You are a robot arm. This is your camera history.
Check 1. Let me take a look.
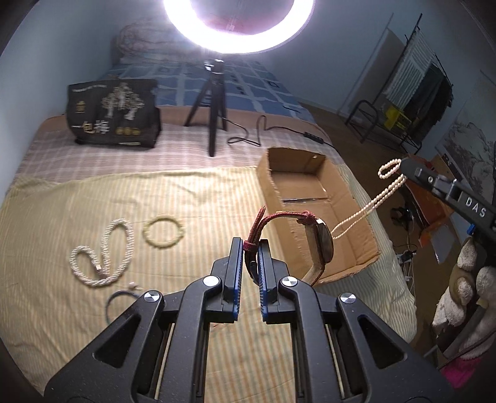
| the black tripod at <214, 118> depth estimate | 14.8 inches |
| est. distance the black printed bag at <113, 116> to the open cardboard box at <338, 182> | 19.7 inches |
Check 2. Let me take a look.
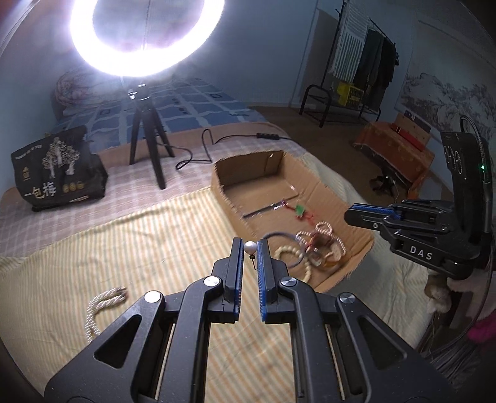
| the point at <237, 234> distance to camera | 11.4 inches |
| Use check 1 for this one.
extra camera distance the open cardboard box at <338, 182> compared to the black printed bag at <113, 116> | 3.8 inches |
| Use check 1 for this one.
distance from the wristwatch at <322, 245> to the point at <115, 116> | 16.3 inches |
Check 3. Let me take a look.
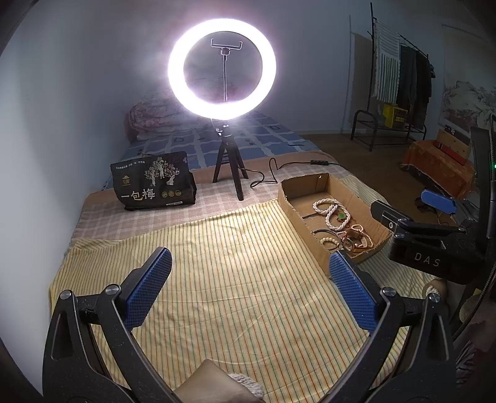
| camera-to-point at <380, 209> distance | 6.0 inches |
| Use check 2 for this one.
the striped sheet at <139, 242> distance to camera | 10.1 inches |
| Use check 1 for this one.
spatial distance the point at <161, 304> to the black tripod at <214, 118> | 14.8 inches |
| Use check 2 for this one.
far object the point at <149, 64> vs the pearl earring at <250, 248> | the point at <149, 64> |
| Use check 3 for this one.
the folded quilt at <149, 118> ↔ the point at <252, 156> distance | 29.2 inches |
